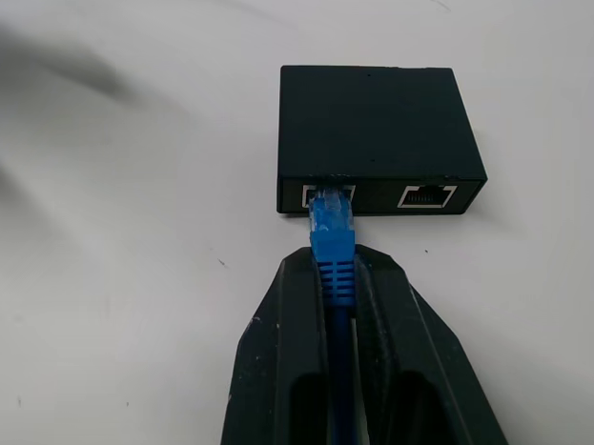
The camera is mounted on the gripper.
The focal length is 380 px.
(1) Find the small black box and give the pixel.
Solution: (376, 121)
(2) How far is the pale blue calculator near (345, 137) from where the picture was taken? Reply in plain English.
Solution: I can't answer that: there isn't a pale blue calculator in the photo.
